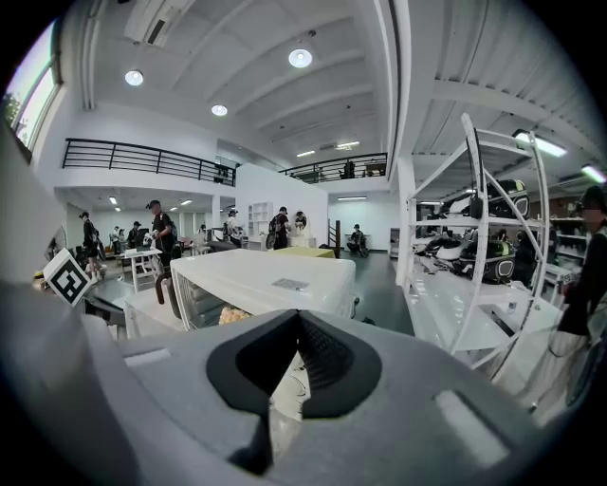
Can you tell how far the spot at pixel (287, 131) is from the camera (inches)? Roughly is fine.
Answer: 218
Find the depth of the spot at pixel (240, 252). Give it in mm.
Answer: 448
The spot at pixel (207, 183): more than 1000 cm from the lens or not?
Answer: no
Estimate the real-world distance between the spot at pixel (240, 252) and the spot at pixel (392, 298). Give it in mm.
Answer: 2432
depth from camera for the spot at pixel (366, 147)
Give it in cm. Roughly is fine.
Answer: 498
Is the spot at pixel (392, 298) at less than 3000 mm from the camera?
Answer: yes
